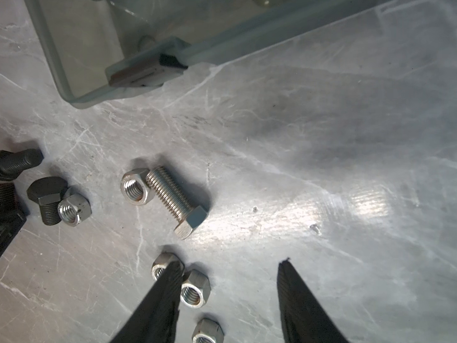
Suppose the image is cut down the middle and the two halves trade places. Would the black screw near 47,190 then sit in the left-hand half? No.
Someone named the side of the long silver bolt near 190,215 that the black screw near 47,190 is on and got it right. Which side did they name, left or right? Left.
